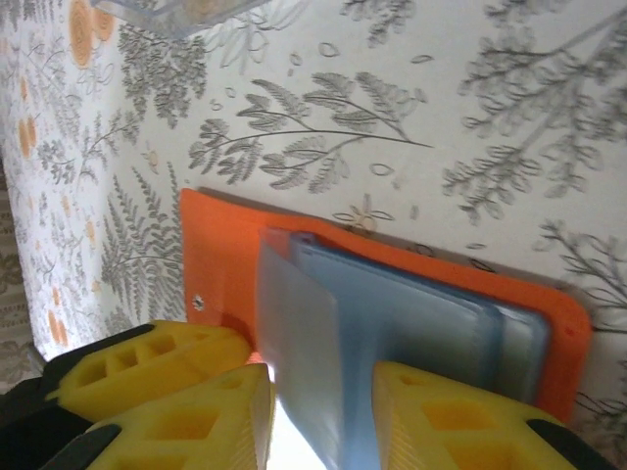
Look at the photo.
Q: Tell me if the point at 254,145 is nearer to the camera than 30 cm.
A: yes
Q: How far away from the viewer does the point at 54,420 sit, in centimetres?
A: 12.0
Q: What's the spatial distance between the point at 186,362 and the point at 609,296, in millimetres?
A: 125
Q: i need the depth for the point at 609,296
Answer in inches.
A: 2.7
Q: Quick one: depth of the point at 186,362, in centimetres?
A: 13.6
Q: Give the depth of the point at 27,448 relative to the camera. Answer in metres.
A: 0.121
